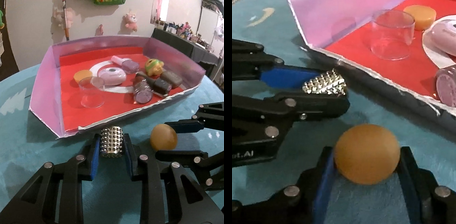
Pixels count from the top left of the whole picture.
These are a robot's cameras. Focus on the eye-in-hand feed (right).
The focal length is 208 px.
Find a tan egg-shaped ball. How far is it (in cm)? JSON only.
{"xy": [367, 154], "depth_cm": 10.2}
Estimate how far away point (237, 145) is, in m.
0.080
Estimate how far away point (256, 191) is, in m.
0.123
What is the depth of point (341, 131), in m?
0.148
